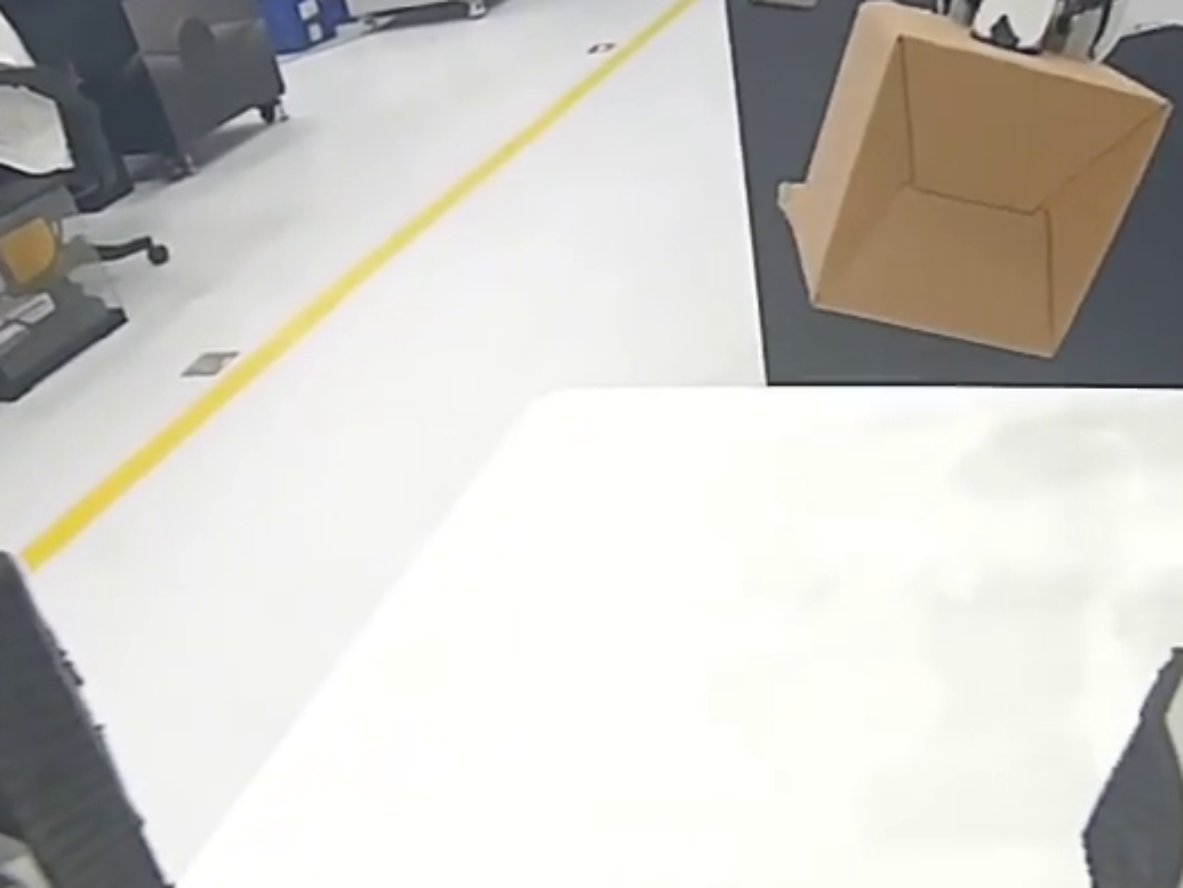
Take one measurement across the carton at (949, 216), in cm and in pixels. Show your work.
Actual size ≈ 8.2 cm
Opposite edges: (902, 328), (1017, 58)
Size in pixels = √((1017 − 902)² + (328 − 58)²) = 293 px
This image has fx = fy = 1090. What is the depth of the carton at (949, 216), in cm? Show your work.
Depth = focal length × actual size ÷ size in pixels = 1090 × 8.2 ÷ 293 = 30.5 cm
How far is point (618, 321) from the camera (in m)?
2.50
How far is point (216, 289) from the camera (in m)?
3.15
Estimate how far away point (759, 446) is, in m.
0.77
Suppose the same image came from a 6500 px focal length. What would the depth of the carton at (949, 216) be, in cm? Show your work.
Depth = focal length × actual size ÷ size in pixels = 6500 × 8.2 ÷ 293 = 181.9 cm
